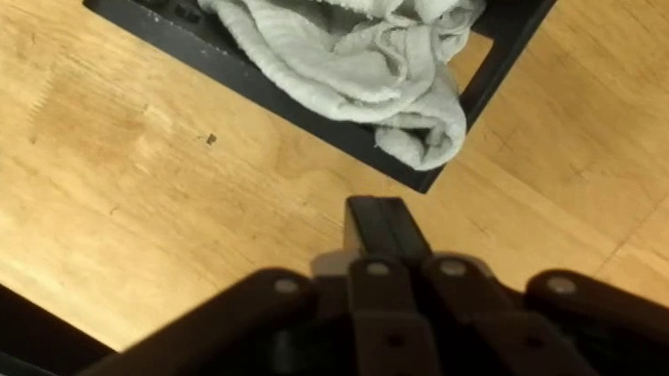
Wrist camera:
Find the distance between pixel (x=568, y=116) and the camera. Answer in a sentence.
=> The photo places pixel (x=568, y=116) at a depth of 0.368 meters.
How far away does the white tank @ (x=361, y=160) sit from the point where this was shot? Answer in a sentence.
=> The camera can't see the white tank from here.
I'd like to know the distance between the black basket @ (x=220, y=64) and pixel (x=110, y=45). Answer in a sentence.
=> The Euclidean distance from the black basket @ (x=220, y=64) to pixel (x=110, y=45) measures 0.154 meters.
